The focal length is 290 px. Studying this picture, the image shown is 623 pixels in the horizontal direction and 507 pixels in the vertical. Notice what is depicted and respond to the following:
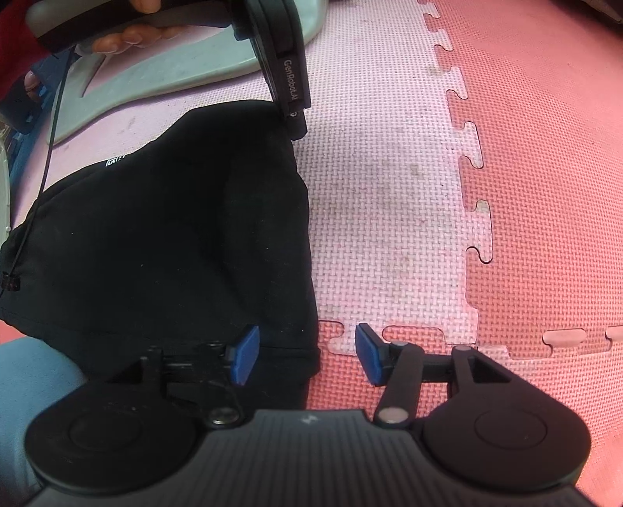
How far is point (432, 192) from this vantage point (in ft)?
0.662

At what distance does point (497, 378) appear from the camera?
70mm

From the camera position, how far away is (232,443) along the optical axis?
0.047 m

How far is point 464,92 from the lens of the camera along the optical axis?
0.210m

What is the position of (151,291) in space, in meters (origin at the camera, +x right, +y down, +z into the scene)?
(-0.119, 0.019, 0.189)

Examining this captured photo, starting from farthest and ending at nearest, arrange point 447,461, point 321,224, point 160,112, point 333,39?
point 160,112, point 333,39, point 321,224, point 447,461

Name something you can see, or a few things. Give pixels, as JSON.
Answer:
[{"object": "black garment", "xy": [164, 234]}]

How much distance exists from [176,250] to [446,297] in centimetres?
19.3

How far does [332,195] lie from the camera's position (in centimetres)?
22.1

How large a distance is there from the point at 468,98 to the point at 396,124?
0.272ft

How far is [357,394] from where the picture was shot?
18.6 centimetres

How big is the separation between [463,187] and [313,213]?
0.397 feet

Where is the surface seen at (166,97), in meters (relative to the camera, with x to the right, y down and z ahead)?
(-0.201, -0.231, 0.311)

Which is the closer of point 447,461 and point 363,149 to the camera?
point 447,461

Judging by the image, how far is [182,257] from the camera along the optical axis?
0.190m

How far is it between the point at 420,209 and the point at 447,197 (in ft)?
0.081

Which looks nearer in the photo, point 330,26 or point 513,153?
point 513,153

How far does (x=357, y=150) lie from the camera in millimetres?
224
